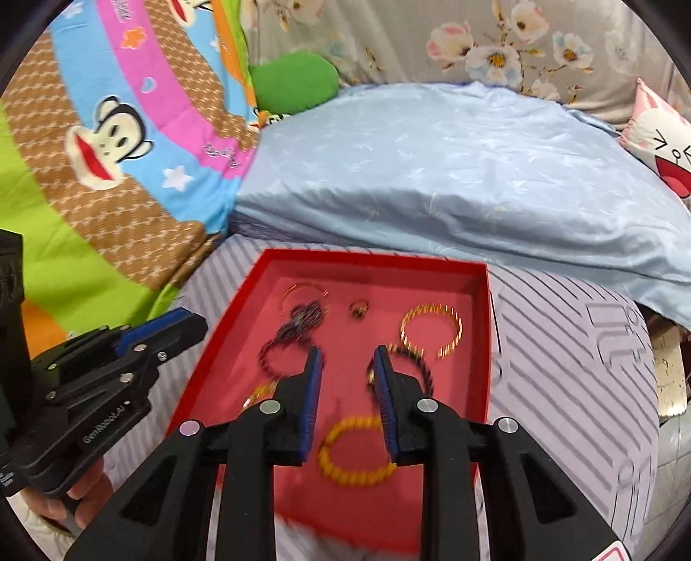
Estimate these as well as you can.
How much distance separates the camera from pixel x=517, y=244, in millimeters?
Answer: Looks like 323 millimeters.
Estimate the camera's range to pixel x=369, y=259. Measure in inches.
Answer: 10 inches from the camera.
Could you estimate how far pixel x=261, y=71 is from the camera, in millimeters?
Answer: 697 millimeters, roughly.
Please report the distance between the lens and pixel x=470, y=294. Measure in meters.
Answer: It's about 0.26 meters away.
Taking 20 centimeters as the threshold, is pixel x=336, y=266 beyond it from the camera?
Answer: Yep
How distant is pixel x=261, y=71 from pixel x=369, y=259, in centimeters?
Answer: 94 centimeters or so.
